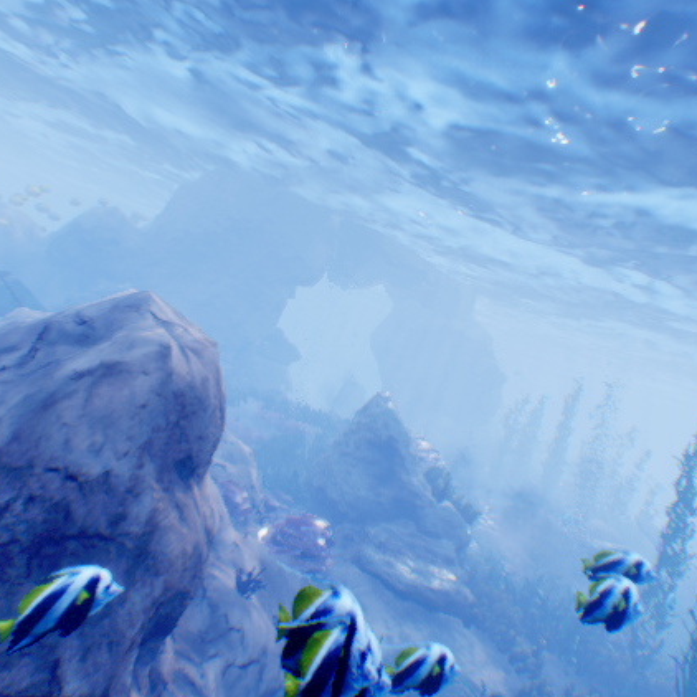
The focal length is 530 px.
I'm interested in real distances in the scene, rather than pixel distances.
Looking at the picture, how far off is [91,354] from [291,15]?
994 centimetres

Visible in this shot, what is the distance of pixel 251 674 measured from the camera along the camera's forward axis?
8456mm

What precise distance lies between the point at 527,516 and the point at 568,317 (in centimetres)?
2145

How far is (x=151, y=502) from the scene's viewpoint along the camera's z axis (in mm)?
5566

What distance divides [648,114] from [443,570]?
11323mm

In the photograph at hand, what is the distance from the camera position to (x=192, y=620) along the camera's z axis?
8.02 metres

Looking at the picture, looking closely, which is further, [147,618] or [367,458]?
[367,458]

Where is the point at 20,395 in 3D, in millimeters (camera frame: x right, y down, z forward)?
(-3259, 440, 5320)

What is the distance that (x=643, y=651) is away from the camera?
14.1 metres

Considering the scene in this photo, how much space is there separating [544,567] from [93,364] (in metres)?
19.1

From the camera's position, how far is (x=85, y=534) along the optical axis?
512cm

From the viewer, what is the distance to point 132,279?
27.8 m

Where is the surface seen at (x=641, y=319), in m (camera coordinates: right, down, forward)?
(17.32, -1.85, 31.20)

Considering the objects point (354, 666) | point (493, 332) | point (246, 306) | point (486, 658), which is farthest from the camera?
point (493, 332)

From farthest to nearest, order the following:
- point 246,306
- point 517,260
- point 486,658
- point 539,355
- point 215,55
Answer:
point 539,355
point 246,306
point 517,260
point 215,55
point 486,658

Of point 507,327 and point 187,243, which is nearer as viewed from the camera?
point 187,243

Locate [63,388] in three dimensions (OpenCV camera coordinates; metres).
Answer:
(-2.81, 0.37, 5.28)

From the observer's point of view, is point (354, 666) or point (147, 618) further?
point (147, 618)

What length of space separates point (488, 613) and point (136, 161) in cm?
3404

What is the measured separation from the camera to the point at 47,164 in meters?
52.2

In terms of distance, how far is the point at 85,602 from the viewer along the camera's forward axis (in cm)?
364

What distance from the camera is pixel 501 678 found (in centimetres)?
1182

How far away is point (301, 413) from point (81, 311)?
19.8m
